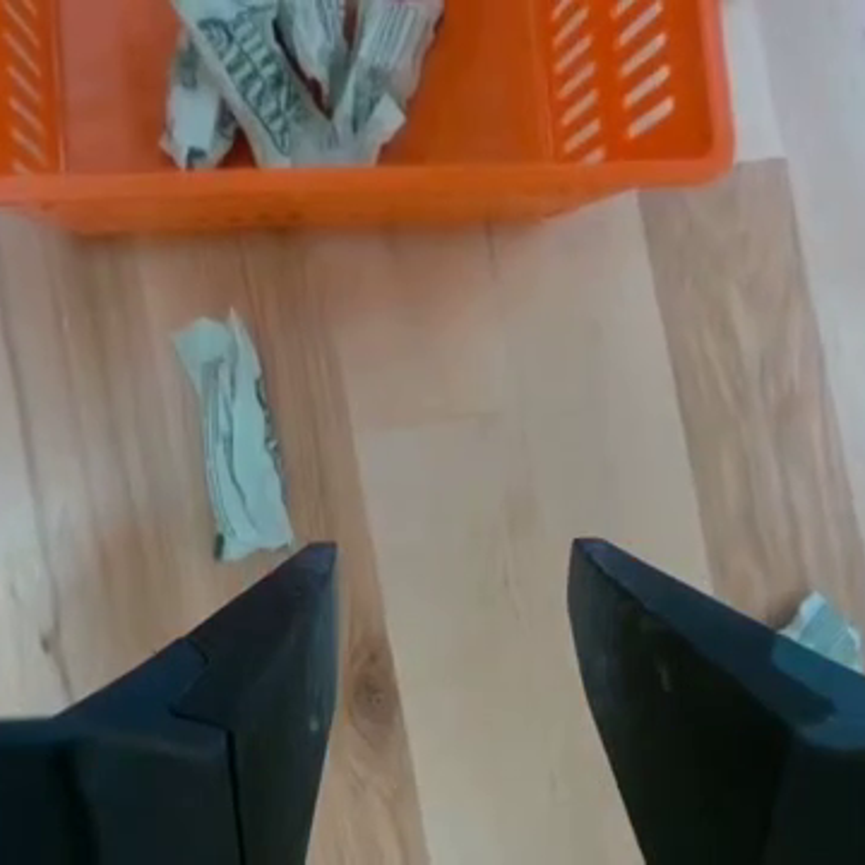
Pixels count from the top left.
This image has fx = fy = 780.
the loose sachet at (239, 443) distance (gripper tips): 84 mm.
